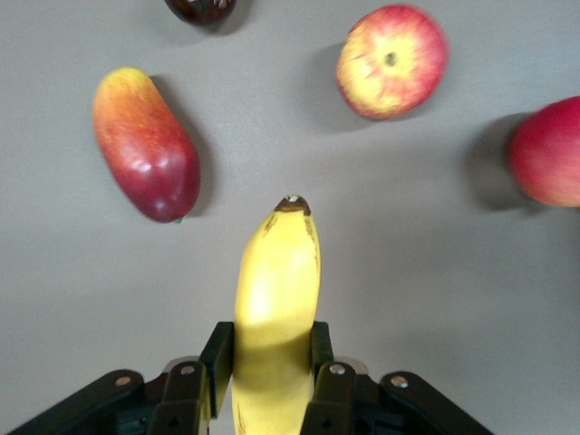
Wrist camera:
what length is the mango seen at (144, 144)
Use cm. 11.4 centimetres
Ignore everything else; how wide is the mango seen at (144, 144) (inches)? 2.4 inches
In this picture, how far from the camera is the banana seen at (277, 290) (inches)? 5.8 inches
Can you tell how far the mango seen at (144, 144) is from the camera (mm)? 254 millimetres
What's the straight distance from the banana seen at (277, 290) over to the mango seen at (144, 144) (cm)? 17.0 centimetres
